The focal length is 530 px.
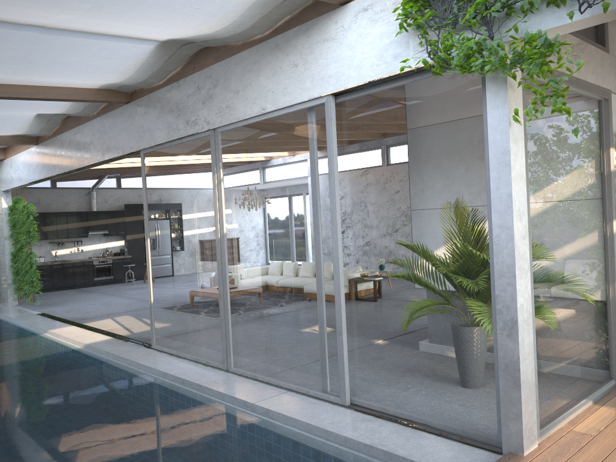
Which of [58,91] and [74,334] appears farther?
[74,334]

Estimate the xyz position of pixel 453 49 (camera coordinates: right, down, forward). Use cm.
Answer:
(98, -122, 358)

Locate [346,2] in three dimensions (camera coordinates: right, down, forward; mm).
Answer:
(323, -1904, 4438)

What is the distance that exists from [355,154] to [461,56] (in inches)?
52.3

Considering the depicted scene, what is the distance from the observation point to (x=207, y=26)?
4.93 metres

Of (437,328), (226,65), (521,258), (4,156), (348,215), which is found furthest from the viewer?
(4,156)

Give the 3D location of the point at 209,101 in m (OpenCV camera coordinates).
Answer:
(-1.11, -1.46, 6.00)

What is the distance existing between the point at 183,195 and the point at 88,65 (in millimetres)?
1780

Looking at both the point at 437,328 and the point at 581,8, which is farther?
the point at 437,328

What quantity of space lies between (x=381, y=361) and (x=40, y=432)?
300cm

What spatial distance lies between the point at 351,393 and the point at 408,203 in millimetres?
1799

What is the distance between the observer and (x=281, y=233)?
5.22 m

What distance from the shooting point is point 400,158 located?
13.9 feet

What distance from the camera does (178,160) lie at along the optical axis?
21.6ft

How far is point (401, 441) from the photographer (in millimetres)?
3910

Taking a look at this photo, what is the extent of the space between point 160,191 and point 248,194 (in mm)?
1898

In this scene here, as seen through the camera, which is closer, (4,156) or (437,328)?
(437,328)

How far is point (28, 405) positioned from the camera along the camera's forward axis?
5361 millimetres

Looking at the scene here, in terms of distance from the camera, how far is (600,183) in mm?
4722

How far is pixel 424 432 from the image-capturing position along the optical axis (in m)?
4.04

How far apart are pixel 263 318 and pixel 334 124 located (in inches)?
83.9

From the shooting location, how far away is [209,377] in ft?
19.1

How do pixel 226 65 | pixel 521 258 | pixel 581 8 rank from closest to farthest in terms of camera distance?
1. pixel 581 8
2. pixel 521 258
3. pixel 226 65
